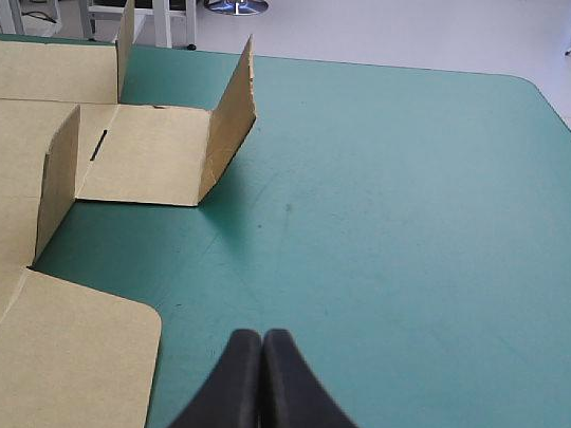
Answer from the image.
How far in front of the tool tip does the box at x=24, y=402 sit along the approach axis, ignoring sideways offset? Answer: 13.7 centimeters
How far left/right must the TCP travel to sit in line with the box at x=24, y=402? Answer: left: 13.0 centimeters
